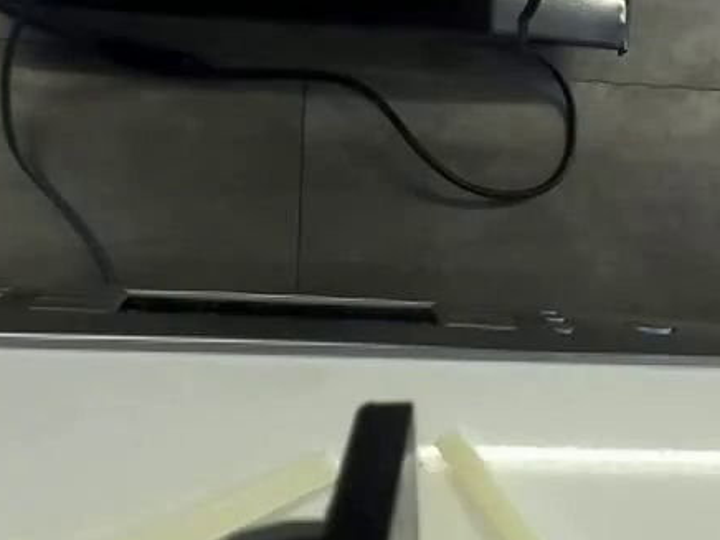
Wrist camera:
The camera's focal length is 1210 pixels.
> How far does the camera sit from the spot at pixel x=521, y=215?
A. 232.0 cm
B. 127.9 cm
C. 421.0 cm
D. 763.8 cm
B. 127.9 cm
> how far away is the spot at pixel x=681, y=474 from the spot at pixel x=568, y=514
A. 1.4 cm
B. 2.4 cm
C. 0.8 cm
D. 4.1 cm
D. 4.1 cm
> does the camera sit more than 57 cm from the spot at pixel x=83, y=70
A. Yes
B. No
A. Yes
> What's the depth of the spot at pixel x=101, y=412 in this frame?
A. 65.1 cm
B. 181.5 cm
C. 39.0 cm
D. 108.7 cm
C. 39.0 cm
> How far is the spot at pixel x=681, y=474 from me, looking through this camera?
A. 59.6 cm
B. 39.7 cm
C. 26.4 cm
B. 39.7 cm
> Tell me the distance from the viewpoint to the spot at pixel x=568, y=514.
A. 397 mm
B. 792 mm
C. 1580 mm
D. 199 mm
A. 397 mm
